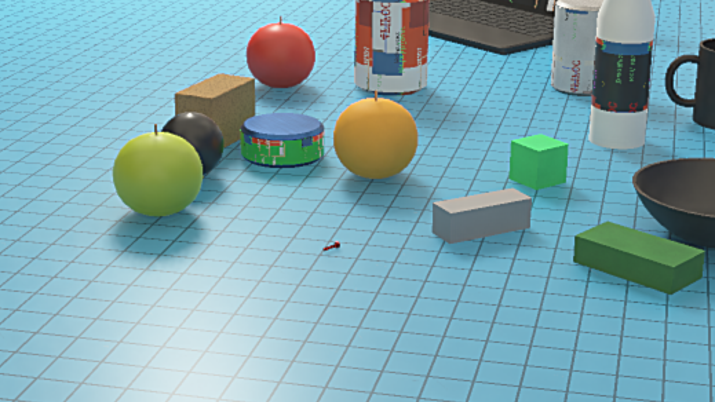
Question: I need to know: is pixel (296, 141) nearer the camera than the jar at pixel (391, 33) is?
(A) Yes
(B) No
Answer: A

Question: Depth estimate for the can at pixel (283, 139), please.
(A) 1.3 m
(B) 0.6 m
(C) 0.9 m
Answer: A

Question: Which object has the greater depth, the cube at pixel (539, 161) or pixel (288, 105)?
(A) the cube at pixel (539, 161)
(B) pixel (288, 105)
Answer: B

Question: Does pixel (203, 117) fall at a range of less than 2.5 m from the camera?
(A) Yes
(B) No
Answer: A

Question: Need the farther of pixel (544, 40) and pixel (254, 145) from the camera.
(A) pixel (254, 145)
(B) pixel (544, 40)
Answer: B

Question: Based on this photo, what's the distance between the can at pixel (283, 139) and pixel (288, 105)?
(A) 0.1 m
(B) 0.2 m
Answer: B

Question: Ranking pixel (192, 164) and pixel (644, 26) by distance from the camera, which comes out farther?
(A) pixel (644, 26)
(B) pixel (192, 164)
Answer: A

